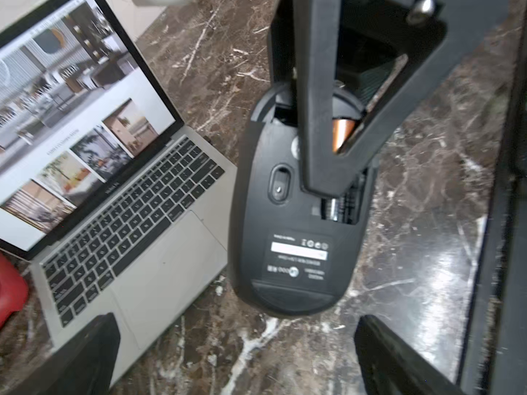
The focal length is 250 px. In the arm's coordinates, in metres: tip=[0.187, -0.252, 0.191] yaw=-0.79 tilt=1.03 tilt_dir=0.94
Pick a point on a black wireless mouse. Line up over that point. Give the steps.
Black wireless mouse: at (291, 235)
Going straight down, the gripper lands at: (280, 338)
Gap right in the picture ≈ 0.025 m
Gap up in the picture ≈ 0.029 m
Picture right, in the arm's axes = (cos(yaw), sin(yaw)) = (cos(-0.79), sin(-0.79)) = (0.704, -0.710)
Picture up, in the arm's axes = (-sin(yaw), cos(yaw)) = (0.710, 0.704)
Move = gap right * picture right + gap up * picture up = 0.025 * (0.704, -0.710) + 0.029 * (0.710, 0.704) = (0.038, 0.003) m
Target = tip + move = (0.187, -0.252) + (0.038, 0.003) = (0.225, -0.249) m
Length of the move = sqrt(0.038^2 + 0.003^2) = 0.038 m
Lined up before moving (within 0.02 m)? 0.038 >= 0.02, so no
